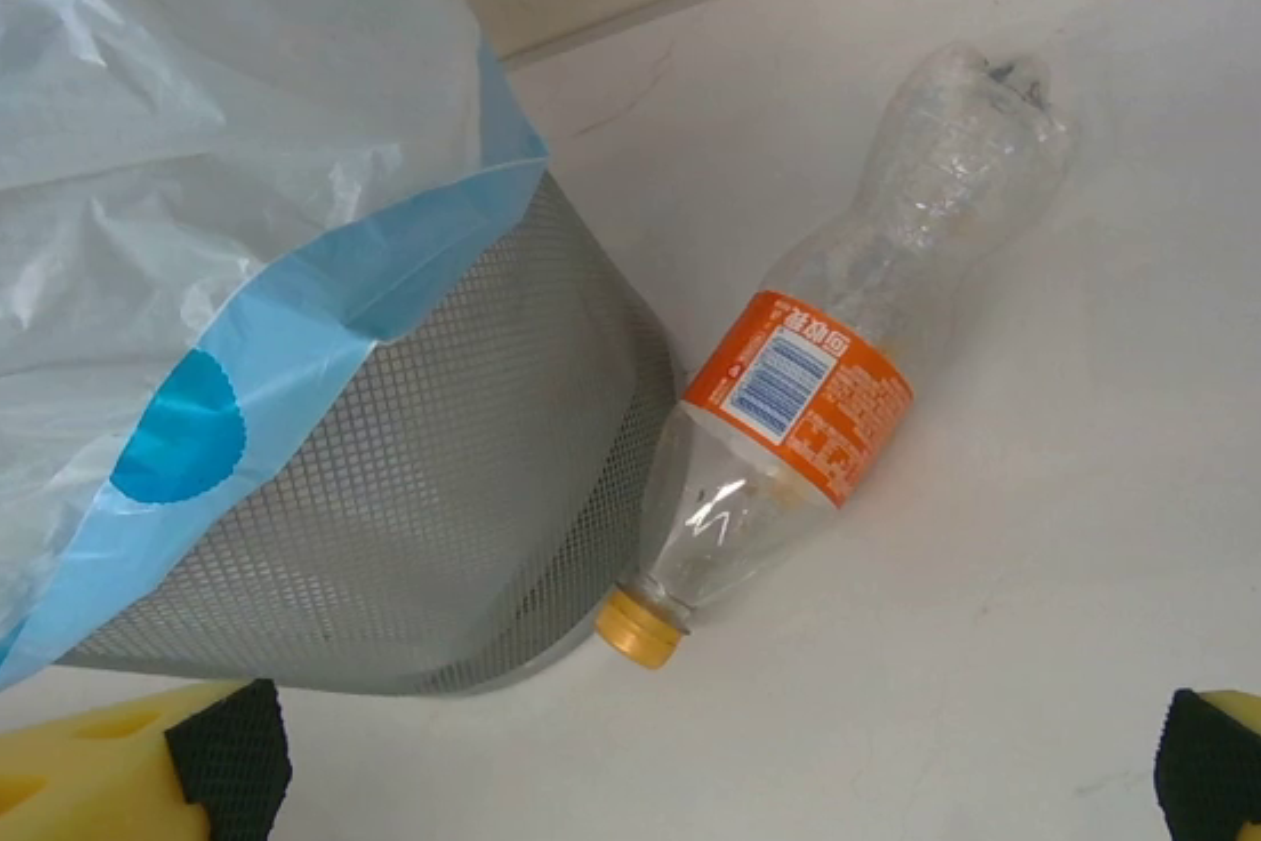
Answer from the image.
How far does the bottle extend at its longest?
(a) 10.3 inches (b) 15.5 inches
a
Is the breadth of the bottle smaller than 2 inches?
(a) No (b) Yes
a
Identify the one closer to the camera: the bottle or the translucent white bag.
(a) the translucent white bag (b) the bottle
a
